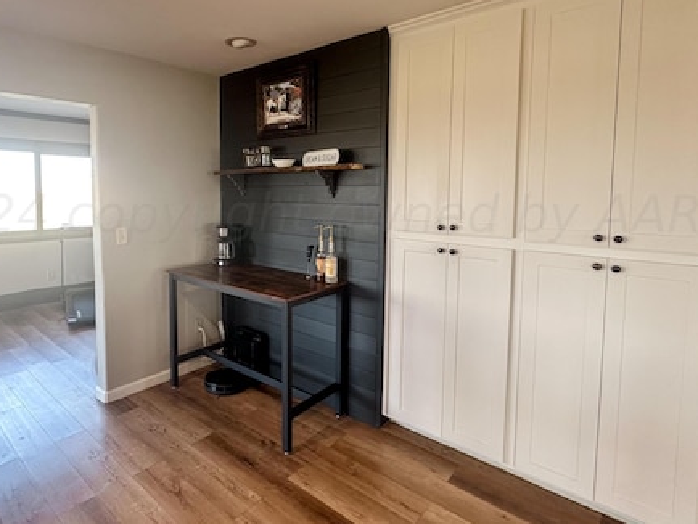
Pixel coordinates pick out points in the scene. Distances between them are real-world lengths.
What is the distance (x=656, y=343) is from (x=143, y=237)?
291 cm

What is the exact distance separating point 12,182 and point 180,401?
12.2 feet

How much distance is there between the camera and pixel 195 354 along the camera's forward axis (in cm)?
312

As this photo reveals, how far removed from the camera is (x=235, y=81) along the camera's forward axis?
3057 millimetres

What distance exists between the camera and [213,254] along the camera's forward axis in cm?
336

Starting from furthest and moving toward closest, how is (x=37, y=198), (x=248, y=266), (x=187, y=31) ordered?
1. (x=37, y=198)
2. (x=248, y=266)
3. (x=187, y=31)

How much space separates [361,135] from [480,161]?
2.37 ft

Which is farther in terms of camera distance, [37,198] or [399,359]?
[37,198]

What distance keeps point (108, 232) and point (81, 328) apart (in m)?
2.16

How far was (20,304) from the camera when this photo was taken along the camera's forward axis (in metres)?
4.55

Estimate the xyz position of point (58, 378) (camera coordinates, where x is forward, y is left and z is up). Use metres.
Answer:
(3.02, 2.30, -0.91)

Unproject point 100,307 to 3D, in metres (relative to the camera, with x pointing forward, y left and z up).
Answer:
(2.66, 1.73, -0.32)

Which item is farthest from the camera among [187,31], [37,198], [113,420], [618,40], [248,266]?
[37,198]

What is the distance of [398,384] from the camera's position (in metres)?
2.66

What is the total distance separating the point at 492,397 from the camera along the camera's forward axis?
236 cm

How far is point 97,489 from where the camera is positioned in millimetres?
2002

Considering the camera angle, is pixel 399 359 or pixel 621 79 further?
pixel 399 359

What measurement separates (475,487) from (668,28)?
2.20 m

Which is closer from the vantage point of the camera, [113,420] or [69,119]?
[113,420]

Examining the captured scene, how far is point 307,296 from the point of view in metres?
2.38

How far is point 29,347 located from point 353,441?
3.15m

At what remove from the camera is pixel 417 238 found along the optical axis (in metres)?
2.44

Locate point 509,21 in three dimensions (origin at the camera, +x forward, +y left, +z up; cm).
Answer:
(201, -76, 118)
